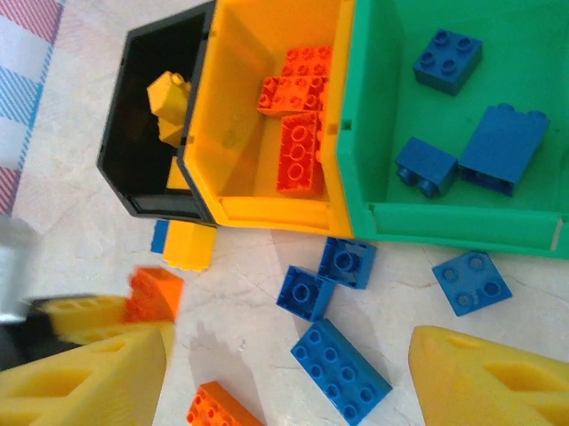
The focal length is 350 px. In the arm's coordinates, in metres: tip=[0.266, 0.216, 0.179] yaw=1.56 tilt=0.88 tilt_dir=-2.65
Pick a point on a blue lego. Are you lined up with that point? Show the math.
Blue lego: pixel (451, 57)
Where the gripper would land if lowered vertically: (411, 326)
Gap right in the picture ≈ 0.049 m
Gap up in the picture ≈ 0.172 m
Picture right, in the arm's axes = (cos(yaw), sin(yaw)) = (cos(1.56), sin(1.56)) = (0.011, 1.000)
Picture up, in the arm's axes = (-sin(yaw), cos(yaw)) = (-1.000, 0.011)
Move = gap right × picture right + gap up × picture up = 0.049 × (0.011, 1.000) + 0.172 × (-1.000, 0.011) = (-0.171, 0.051) m
New position = tip + move = (0.266, 0.216) + (-0.171, 0.051) = (0.095, 0.267) m
Distance to move = √((-0.171)² + 0.051²) = 0.178 m
Lined up (within 0.02 m)? 0.178 ≥ 0.02, so no
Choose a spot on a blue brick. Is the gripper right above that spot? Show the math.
Blue brick: pixel (352, 385)
Where the gripper would land if lowered vertically: (411, 326)
Gap right in the picture ≈ -0.038 m
Gap up in the picture ≈ -0.036 m
Picture right, in the arm's axes = (cos(yaw), sin(yaw)) = (cos(1.56), sin(1.56)) = (0.011, 1.000)
Picture up, in the arm's axes = (-sin(yaw), cos(yaw)) = (-1.000, 0.011)
Move = gap right × picture right + gap up × picture up = -0.038 × (0.011, 1.000) + (-0.036) × (-1.000, 0.011) = (0.036, -0.038) m
New position = tip + move = (0.266, 0.216) + (0.036, -0.038) = (0.302, 0.178) m
Distance to move = √(0.036² + (-0.038)²) = 0.052 m
Lined up (within 0.02 m)? 0.052 ≥ 0.02, so no
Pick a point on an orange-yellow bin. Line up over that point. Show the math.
Orange-yellow bin: pixel (234, 142)
Where the gripper would land if lowered vertically: (411, 326)
Gap right in the picture ≈ -0.118 m
Gap up in the picture ≈ 0.146 m
Picture right, in the arm's axes = (cos(yaw), sin(yaw)) = (cos(1.56), sin(1.56)) = (0.011, 1.000)
Picture up, in the arm's axes = (-sin(yaw), cos(yaw)) = (-1.000, 0.011)
Move = gap right × picture right + gap up × picture up = -0.118 × (0.011, 1.000) + 0.146 × (-1.000, 0.011) = (-0.147, -0.116) m
New position = tip + move = (0.266, 0.216) + (-0.147, -0.116) = (0.119, 0.100) m
Distance to move = √((-0.147)² + (-0.116)²) = 0.187 m
Lined up before moving (within 0.02 m)? 0.187 ≥ 0.02, so no
